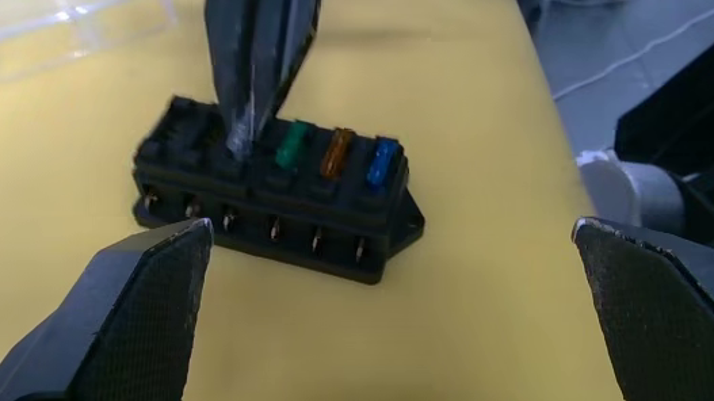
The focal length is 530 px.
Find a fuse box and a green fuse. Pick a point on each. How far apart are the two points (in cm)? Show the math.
Fuse box: at (319, 201), depth: about 16.5 cm
Green fuse: at (291, 146), depth: about 17.0 cm
Difference across the image: about 1.9 cm
Depth difference = 17.0 - 16.5 = 0.5 cm
Straight-line distance = sqrt(difference across the image^2 + depth difference^2) = sqrt(1.9^2 + 0.5^2) = 2.0 cm
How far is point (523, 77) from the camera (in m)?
0.252
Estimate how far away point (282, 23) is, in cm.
16.0
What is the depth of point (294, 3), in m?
0.161
